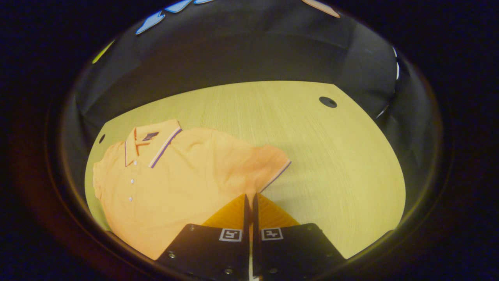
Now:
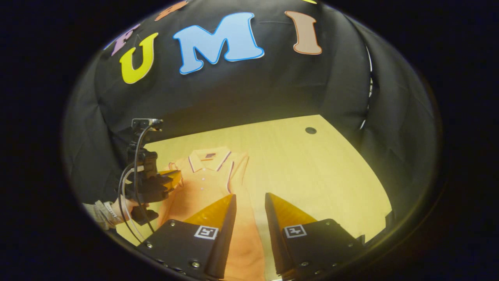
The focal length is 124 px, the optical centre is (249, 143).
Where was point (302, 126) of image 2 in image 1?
[315, 94]
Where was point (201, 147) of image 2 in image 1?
[144, 123]
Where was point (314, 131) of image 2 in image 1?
[332, 103]
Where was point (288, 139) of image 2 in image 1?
[289, 111]
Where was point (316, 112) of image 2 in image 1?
[333, 82]
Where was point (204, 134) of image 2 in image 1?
[159, 102]
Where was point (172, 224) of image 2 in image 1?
on the gripper
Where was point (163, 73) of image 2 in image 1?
out of view
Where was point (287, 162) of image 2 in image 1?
[285, 163]
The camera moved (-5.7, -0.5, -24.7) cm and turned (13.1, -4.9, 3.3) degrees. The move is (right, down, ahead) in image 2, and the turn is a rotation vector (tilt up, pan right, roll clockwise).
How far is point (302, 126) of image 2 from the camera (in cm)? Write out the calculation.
Match in image 1: (315, 94)
Lens distortion: too large to triangulate
Estimated depth: about 56.5 cm
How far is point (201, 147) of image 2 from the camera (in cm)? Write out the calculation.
Match in image 1: (144, 123)
Lens distortion: too large to triangulate
Estimated depth: about 55.0 cm
